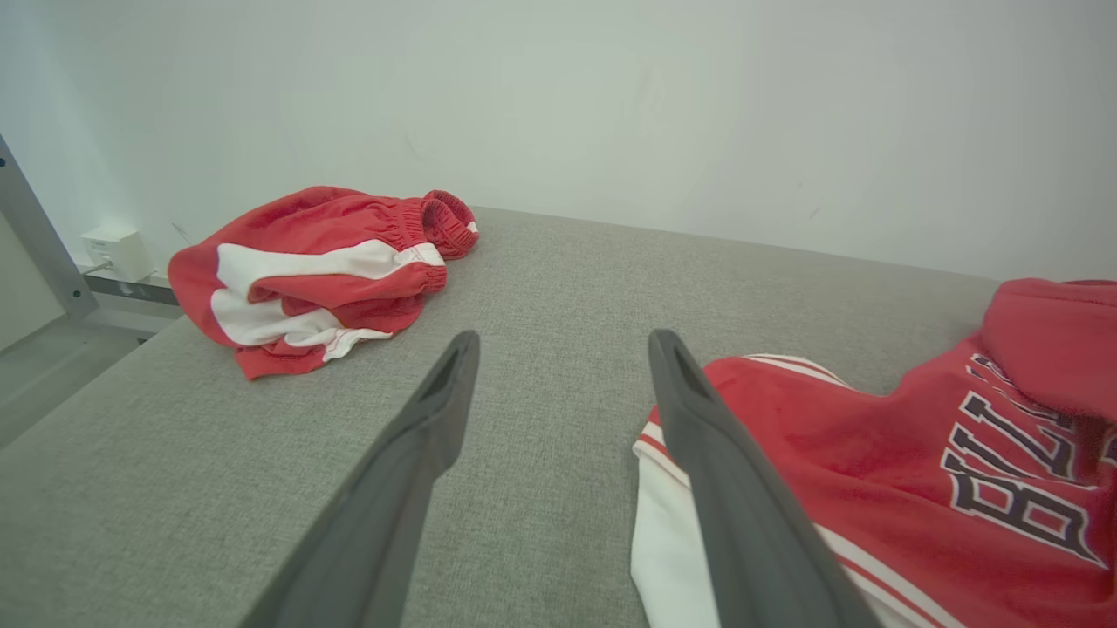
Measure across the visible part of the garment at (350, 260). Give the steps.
True size ≈ 22.8 cm
Edges: (197, 325), (470, 211)
Size in pixels = √((470 - 197)² + (325 - 211)²) = 296 px
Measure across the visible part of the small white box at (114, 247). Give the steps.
True size ≈ 10.3 cm
Edges: (106, 228), (130, 281)
Size in pixels = √((130 - 106)² + (281 - 228)²) = 58 px
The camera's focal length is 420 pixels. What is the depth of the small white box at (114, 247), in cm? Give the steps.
Depth = focal length × true size / size in pixels = 420 × 10.3 / 58 = 74.6 cm
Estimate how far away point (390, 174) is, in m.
0.62
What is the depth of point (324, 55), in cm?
54.7
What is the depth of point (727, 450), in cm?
7.1
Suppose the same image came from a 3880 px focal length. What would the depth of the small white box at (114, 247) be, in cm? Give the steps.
Depth = focal length × true size / size in pixels = 3880 × 10.3 / 58 = 689.0 cm
